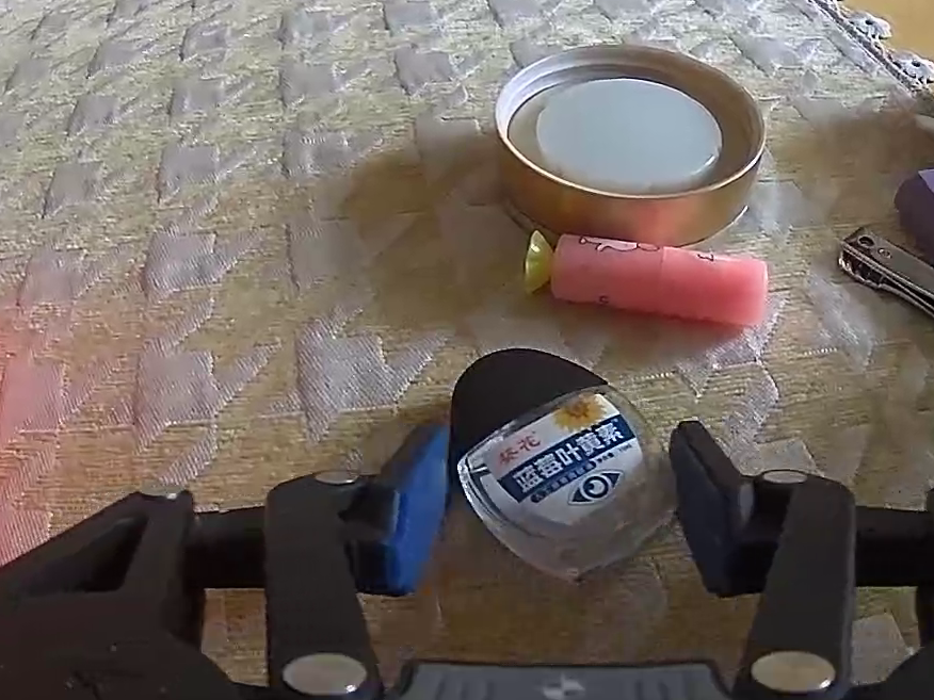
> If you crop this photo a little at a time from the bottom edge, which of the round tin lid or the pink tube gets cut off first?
The pink tube
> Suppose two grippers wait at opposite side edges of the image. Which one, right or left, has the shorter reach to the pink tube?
Right
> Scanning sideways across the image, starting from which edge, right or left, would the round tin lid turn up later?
Left
